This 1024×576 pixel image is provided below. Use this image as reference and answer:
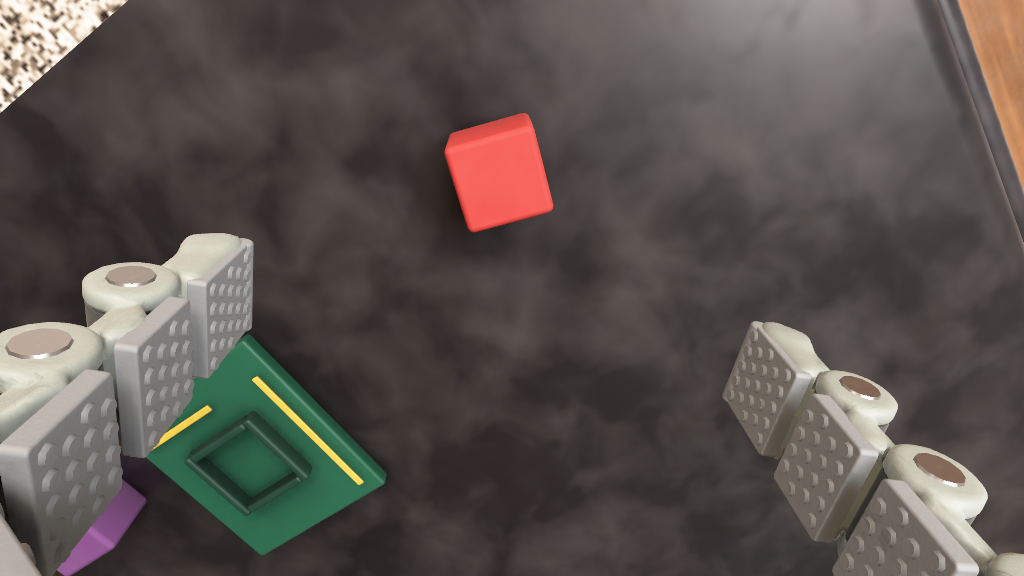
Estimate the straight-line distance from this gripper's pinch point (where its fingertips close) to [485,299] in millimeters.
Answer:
190

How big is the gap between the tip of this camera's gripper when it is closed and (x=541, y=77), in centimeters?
18.0

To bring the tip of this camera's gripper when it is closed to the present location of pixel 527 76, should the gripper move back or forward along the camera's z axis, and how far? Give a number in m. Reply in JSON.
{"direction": "forward", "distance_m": 0.144}

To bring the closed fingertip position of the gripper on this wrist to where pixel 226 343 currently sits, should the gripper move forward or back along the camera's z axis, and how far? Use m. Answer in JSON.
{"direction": "back", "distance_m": 0.018}

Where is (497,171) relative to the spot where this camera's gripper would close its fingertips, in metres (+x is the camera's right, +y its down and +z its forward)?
(-0.004, -0.058, 0.121)

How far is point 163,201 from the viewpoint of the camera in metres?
0.311

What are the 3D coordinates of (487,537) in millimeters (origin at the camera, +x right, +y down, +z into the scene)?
(-16, 163, 408)

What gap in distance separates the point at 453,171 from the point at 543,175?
3.9cm

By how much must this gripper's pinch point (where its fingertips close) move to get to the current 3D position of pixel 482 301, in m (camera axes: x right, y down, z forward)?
(-0.014, -0.001, 0.190)

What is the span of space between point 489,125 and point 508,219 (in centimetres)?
4.7

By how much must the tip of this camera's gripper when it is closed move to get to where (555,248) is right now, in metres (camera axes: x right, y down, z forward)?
(0.025, -0.029, 0.179)

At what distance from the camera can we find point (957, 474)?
0.104m

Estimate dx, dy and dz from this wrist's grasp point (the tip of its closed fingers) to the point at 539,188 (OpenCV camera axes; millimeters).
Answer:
(14, -52, 124)

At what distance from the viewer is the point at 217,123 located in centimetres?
29.7

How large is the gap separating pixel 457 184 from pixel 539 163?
0.120ft

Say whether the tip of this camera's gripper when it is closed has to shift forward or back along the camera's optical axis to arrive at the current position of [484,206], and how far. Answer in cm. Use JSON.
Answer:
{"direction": "forward", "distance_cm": 12.7}

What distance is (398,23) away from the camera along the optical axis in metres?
0.282

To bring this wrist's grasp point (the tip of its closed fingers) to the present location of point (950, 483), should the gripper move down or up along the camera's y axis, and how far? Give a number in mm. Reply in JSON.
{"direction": "down", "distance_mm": 24}

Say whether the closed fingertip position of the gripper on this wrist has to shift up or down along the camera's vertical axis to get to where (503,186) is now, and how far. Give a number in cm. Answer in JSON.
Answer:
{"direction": "up", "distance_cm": 5.2}

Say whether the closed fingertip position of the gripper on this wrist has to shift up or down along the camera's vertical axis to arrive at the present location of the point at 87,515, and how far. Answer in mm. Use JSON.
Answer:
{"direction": "down", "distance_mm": 24}
